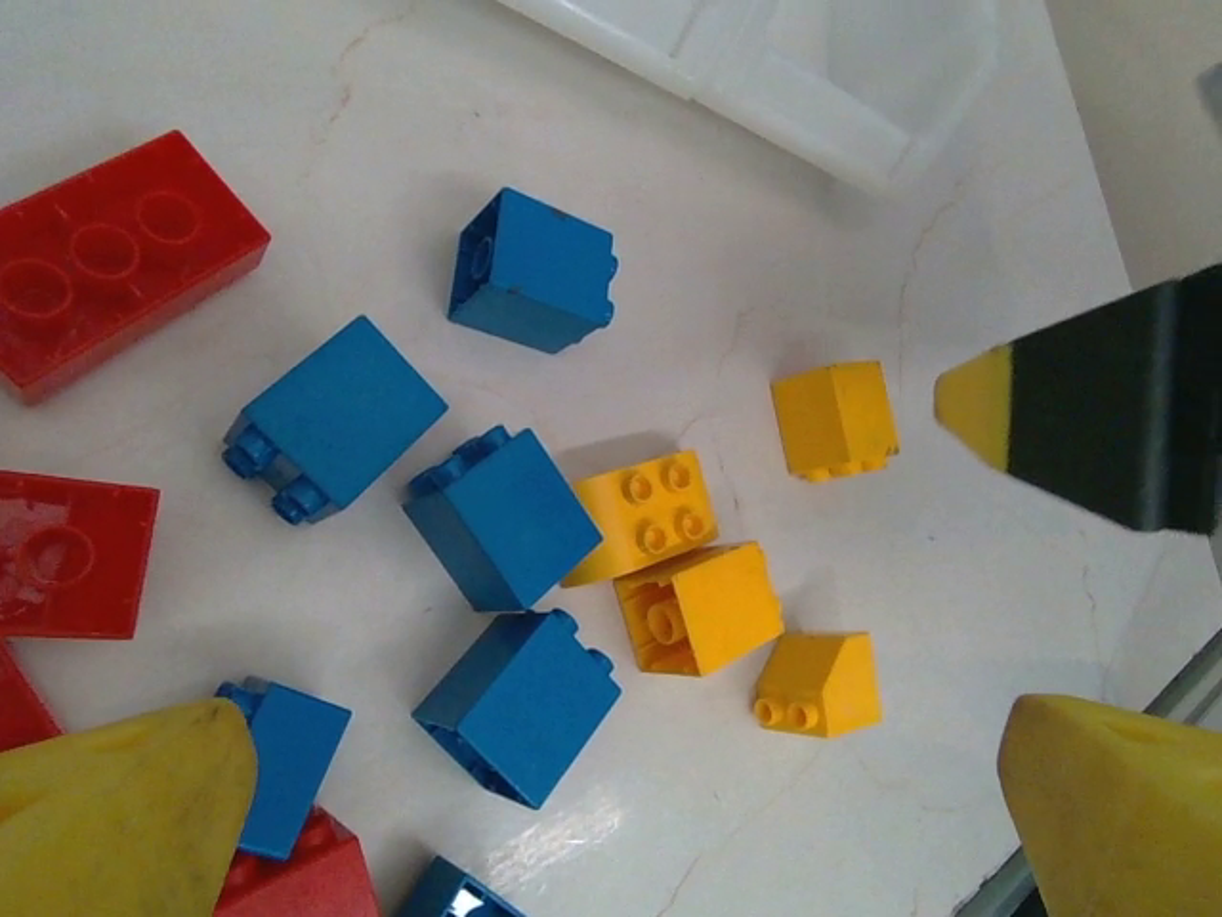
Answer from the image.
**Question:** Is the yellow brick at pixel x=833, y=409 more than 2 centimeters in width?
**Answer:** yes

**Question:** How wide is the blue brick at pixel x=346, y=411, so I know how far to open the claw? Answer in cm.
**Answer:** 3.1 centimeters

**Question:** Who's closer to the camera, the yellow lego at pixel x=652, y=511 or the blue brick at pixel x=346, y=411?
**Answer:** the blue brick

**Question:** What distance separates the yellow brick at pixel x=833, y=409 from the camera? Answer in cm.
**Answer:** 28.3 centimeters

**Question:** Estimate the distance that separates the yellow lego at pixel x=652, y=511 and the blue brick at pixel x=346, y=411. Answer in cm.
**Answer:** 10.1 centimeters

